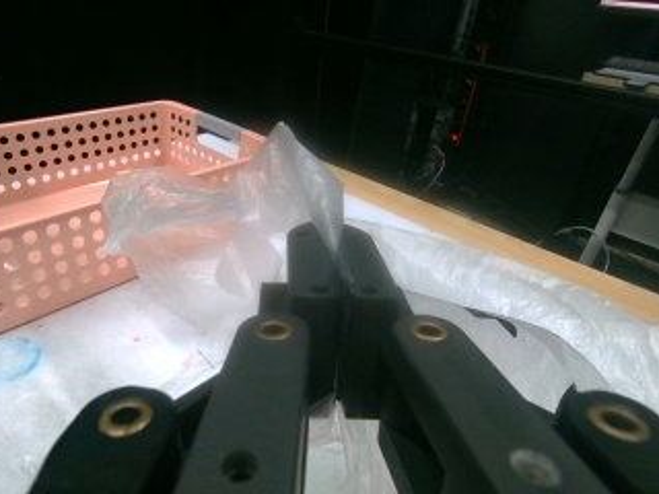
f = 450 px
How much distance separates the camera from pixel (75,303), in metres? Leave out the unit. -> 0.32
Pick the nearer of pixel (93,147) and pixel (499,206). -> pixel (93,147)
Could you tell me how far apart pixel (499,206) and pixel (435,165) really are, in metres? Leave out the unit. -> 0.31
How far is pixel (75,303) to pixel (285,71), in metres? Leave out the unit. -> 1.29
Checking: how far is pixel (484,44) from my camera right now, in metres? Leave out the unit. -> 1.84
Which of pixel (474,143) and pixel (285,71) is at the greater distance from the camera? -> pixel (474,143)
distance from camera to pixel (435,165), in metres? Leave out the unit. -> 1.96
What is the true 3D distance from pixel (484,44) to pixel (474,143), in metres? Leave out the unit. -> 0.39
